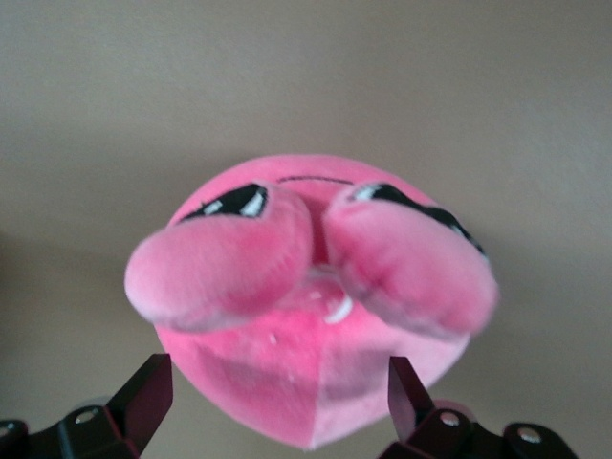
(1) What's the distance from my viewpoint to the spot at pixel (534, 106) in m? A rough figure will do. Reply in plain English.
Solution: The spot at pixel (534, 106) sits 0.25 m from the camera.
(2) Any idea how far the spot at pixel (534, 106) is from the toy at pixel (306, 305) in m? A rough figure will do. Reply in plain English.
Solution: The distance from the spot at pixel (534, 106) to the toy at pixel (306, 305) is 0.22 m.
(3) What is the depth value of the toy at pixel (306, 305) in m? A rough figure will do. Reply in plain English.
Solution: In camera coordinates, the toy at pixel (306, 305) has a depth of 0.15 m.
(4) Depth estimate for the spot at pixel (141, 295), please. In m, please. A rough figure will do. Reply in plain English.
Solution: The camera is separated from the spot at pixel (141, 295) by 0.10 m.
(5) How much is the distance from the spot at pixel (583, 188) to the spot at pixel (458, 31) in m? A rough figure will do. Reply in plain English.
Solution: The Euclidean distance from the spot at pixel (583, 188) to the spot at pixel (458, 31) measures 0.14 m.
